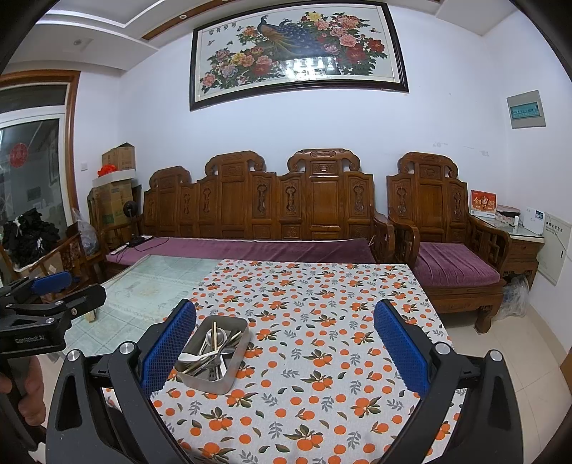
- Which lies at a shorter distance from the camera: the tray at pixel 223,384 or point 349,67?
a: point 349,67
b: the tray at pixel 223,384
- b
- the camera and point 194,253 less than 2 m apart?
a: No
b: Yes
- b
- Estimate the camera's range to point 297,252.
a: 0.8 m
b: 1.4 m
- b
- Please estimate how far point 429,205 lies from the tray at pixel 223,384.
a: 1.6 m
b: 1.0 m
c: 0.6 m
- a
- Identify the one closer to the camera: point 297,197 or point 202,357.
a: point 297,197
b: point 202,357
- b
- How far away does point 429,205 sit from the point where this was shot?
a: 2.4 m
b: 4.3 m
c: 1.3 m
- c
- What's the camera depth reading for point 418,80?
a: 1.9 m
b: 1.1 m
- b
